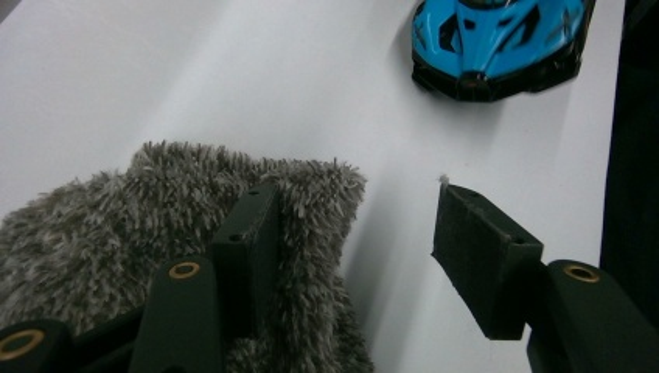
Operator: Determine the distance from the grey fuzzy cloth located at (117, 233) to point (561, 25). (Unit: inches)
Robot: approximately 6.4 in
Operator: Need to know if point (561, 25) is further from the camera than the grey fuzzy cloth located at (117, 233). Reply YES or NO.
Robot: YES
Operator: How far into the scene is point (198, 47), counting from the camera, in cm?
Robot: approximately 16.6 cm
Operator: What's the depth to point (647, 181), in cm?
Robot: approximately 22.8 cm
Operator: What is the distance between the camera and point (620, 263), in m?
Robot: approximately 0.215 m
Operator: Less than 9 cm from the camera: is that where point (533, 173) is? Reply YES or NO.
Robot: NO
